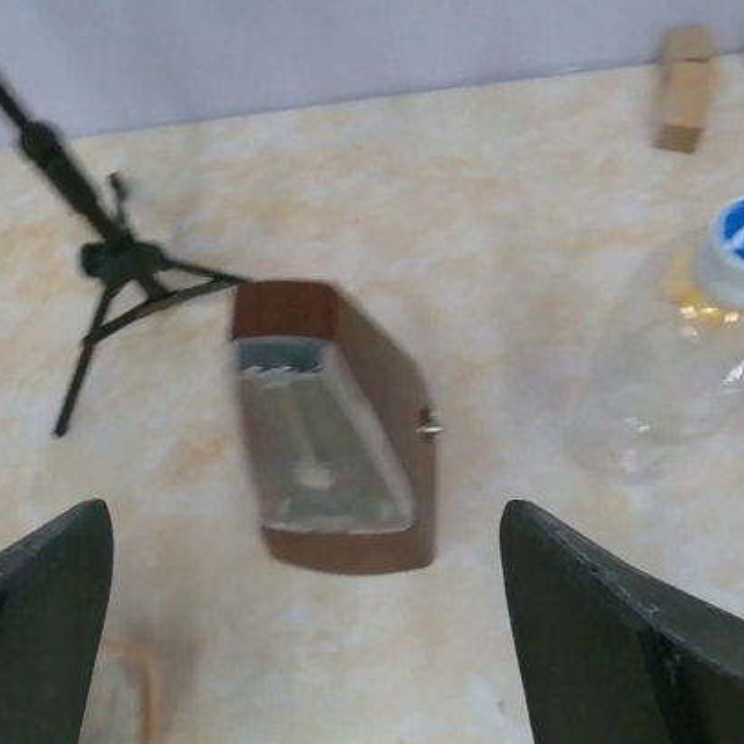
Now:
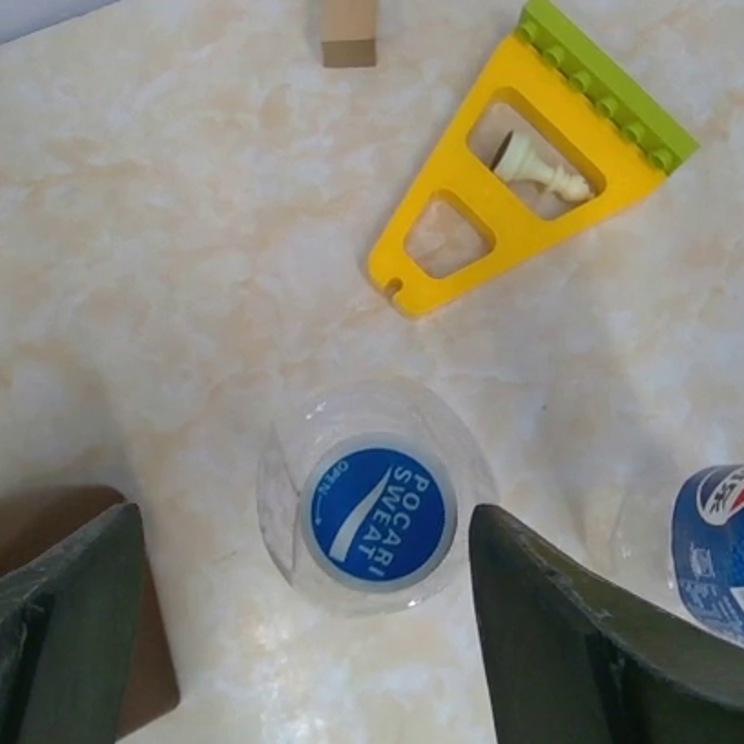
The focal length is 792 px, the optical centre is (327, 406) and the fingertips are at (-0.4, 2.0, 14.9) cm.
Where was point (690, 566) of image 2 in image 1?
out of view
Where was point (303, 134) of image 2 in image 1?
[627, 187]
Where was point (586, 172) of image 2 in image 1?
out of view
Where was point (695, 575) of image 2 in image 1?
out of view
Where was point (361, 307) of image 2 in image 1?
[648, 311]
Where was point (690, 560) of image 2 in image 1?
out of view
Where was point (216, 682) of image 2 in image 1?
[465, 557]
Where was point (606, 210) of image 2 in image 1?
out of view
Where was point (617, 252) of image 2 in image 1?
out of view
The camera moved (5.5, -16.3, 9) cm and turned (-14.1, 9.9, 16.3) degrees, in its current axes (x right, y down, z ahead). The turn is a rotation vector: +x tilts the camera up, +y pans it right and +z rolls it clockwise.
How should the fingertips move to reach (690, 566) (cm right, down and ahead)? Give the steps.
Same point in image 1: out of view, so can't triangulate
Depth: about 26.9 cm
Right of the camera = (x - centre x) * depth / focal length = (690 - 327) * 26.9 / 792 = 12.3 cm
Down from the camera = (y - centre y) * depth / focal length = (566 - 406) * 26.9 / 792 = 5.4 cm
From the fingertips = (right, down, depth) - fingertips = (12.3, 5.4, 26.9) - (-0.4, 2.0, 14.9) = (12.7, 3.4, 12.0) cm
Would closing now pinch that exact spot? no
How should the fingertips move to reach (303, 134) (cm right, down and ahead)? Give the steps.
Same point in image 1: (627, 187)
Lens distortion: small
Without the rotation = (627, 187) rotated by (14.1, -9.9, -16.3) degrees = (399, -90)
Shift in y = -90 - 134 = -224 px
Pixels from centre = -90 - 406 = -496 px
Depth = (focal length * move down - pixels from centre * move ahead) / shift = (792 * (-16.3) - (-496) * 9) / (-224) = (-12909.6 - (-4464)) / (-224) = -8445.6 / (-224) = 37.7 cm
Right of the camera = (x - centre x) * depth / focal length = (303 - 327) * 37.7 / 792 = -1.1 cm
Down from the camera = (y - centre y) * depth / focal length = (134 - 406) * 37.7 / 792 = -12.9 cm
From the fingertips = (right, down, depth) - fingertips = (-1.1, -12.9, 37.7) - (-0.4, 2.0, 14.9) = (-0.7, -14.9, 22.8) cm
Would closing now pinch that exact spot? no
